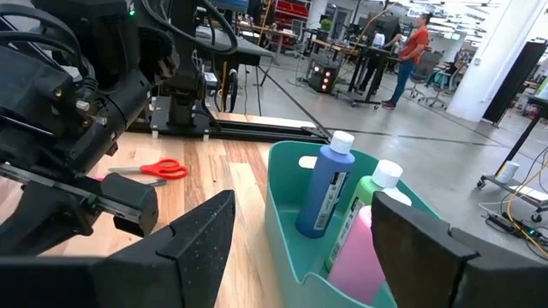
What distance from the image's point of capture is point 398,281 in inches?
3.23

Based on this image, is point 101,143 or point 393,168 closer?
point 101,143

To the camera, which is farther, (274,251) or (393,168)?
(274,251)

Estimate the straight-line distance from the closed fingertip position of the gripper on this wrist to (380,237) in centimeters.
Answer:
3.2

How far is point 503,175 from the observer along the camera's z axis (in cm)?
287.9

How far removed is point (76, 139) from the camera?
7.63 inches

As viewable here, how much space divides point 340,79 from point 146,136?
506.0 centimetres

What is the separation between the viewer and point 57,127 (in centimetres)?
17.6

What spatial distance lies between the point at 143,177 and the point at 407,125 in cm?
449.8

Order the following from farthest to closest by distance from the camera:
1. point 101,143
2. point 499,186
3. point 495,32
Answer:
point 495,32 → point 499,186 → point 101,143

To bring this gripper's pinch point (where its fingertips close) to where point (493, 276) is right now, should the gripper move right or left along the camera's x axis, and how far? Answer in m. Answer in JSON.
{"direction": "right", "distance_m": 0.030}

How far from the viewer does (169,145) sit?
574 mm

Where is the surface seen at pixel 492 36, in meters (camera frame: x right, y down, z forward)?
(3.641, -1.969, 4.565)

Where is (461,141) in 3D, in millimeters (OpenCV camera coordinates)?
(2876, -198, 4226)

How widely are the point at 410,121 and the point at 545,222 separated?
246.7 centimetres

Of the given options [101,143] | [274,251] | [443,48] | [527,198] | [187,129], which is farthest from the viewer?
[443,48]

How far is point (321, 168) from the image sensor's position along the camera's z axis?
0.376 metres

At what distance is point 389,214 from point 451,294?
0.092 ft

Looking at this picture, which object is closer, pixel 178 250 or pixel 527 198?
pixel 178 250

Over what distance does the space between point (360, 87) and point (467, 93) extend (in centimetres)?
203.8

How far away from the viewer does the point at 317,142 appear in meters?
0.731

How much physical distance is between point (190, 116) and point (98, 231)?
0.325 meters

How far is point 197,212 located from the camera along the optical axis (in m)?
0.082

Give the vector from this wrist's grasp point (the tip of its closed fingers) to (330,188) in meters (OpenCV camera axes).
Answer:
(0.065, 0.028, 0.268)

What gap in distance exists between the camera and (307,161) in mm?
466

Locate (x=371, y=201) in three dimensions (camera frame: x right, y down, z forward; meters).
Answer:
(0.035, 0.017, 0.099)

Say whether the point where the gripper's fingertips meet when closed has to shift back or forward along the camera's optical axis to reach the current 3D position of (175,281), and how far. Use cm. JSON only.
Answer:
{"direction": "back", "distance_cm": 5.2}
